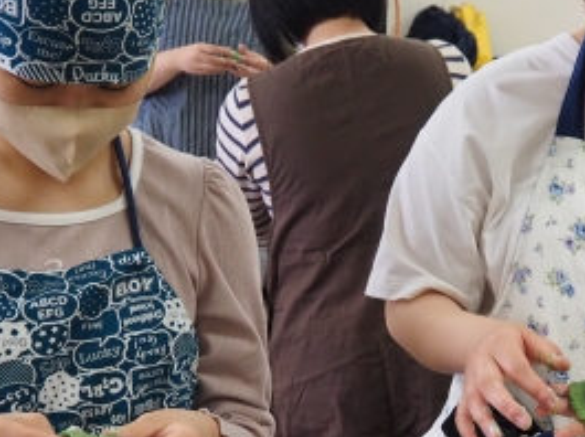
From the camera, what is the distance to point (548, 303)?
145 cm

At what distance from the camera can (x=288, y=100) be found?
7.36 ft

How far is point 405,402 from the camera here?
2.34 meters

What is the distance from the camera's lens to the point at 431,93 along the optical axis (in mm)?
2264

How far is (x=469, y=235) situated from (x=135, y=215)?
47 cm

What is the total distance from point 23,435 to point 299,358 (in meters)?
1.32

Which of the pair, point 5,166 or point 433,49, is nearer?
point 5,166

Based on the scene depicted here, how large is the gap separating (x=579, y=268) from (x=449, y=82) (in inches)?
37.1

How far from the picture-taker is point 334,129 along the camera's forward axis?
88.1 inches

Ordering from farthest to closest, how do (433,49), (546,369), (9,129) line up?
1. (433,49)
2. (546,369)
3. (9,129)

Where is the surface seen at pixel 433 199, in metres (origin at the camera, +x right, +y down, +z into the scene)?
(0.20, -0.03, 1.50)

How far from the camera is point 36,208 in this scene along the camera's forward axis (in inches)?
51.2

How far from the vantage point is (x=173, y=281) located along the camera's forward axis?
134cm

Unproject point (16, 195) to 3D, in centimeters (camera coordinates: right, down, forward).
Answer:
(-32, -2, 129)

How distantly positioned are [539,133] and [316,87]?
784 mm

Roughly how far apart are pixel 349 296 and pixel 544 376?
880mm

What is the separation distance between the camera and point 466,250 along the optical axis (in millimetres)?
1510

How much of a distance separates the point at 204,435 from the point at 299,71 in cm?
114

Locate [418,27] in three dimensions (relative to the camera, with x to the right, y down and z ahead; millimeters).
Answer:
(772, -1160, 6695)

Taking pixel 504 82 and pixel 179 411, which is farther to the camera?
pixel 504 82

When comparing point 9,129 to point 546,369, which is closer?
point 9,129

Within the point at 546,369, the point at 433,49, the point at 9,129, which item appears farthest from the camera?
the point at 433,49

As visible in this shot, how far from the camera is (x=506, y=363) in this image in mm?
1295
